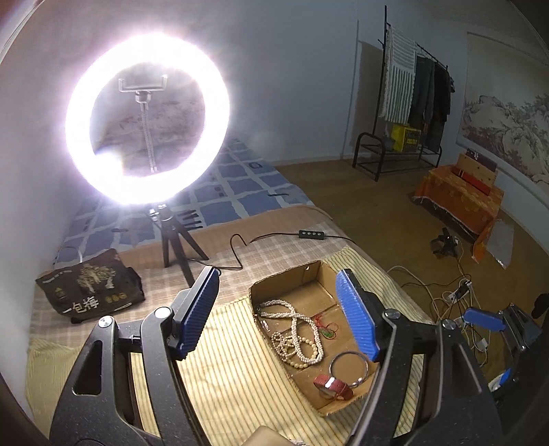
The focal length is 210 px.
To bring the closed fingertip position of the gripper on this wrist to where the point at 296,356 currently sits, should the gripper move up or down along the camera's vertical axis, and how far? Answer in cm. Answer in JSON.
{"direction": "down", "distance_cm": 20.7}

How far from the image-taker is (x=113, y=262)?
0.304 metres

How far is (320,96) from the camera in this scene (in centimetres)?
167.1

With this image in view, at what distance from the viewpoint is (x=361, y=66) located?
161.0cm

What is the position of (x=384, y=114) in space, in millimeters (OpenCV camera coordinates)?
(971, -908, 1535)

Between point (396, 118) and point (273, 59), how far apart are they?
1.241 m

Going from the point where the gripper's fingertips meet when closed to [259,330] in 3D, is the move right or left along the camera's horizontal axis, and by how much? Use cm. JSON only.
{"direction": "left", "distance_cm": 2.3}

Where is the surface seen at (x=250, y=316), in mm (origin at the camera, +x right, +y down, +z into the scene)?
(-47, 192, 375)

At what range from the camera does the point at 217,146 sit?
1.039 feet

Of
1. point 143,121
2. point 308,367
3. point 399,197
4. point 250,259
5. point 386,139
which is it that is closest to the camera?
point 143,121

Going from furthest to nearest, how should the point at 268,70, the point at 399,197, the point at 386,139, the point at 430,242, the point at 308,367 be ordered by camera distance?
the point at 386,139, the point at 399,197, the point at 268,70, the point at 430,242, the point at 308,367

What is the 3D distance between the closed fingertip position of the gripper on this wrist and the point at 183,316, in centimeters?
7.0

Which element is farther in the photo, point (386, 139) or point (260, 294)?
point (386, 139)

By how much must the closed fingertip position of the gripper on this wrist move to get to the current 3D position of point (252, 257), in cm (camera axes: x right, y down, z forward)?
(-5.4, 6.5, 37.6)

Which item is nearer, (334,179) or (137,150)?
(137,150)

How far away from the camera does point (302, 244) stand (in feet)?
1.810

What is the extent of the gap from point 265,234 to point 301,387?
1.304 ft

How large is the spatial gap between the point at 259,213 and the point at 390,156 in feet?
7.683

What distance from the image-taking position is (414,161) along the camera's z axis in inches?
94.72

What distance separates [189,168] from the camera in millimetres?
311

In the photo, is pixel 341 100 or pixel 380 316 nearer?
pixel 380 316

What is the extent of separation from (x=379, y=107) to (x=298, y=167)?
37.96 inches

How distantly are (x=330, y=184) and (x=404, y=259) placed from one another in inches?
34.65

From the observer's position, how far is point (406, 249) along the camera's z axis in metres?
1.022

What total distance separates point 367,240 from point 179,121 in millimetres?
1096

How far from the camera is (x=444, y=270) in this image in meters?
0.862

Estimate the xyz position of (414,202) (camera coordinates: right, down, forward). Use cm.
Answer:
(114.7, -11.5, 146.7)
